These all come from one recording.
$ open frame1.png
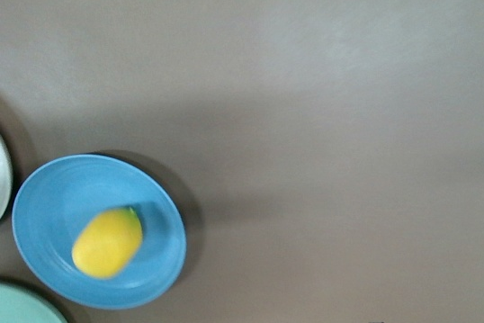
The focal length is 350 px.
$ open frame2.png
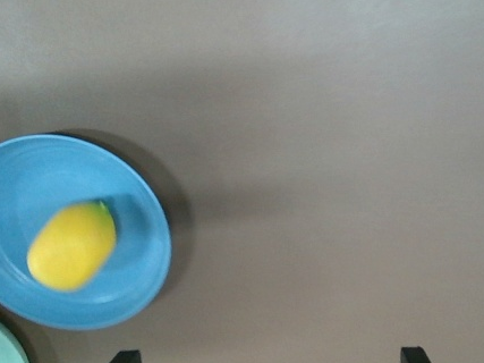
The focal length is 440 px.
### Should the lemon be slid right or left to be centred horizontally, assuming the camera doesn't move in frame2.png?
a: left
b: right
b: right

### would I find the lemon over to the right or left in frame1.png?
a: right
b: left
b: left

